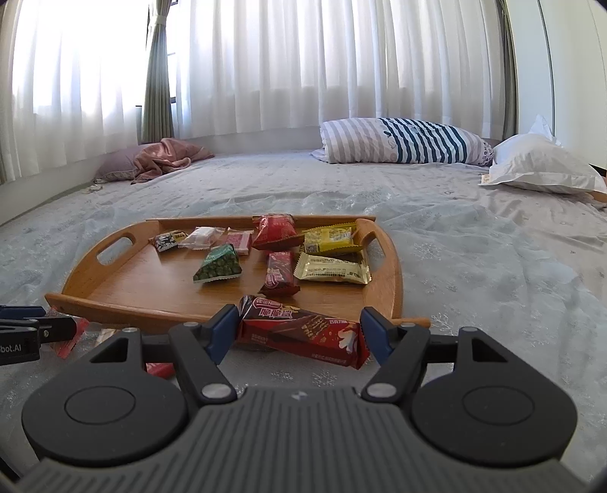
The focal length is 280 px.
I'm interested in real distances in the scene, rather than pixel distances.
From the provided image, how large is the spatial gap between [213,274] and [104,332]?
126 millimetres

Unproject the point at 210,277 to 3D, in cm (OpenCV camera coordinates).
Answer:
(-9.2, 3.6, 27.8)

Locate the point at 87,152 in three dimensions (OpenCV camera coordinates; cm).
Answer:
(-105.4, -44.3, 104.8)

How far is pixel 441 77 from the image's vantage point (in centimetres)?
138.5

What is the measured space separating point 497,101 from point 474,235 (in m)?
1.687

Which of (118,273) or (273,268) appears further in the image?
(118,273)

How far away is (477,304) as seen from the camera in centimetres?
23.0

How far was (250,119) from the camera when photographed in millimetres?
1631

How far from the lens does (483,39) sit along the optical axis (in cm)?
120.2

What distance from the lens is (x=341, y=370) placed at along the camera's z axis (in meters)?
0.180

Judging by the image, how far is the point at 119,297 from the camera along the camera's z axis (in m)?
0.255

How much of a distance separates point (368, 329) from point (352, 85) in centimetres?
169.3

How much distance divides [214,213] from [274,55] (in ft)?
4.789

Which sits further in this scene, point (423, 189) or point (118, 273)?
point (423, 189)

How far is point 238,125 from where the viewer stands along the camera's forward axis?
1651mm

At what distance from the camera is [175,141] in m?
1.450

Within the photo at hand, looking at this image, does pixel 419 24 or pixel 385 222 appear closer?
pixel 385 222
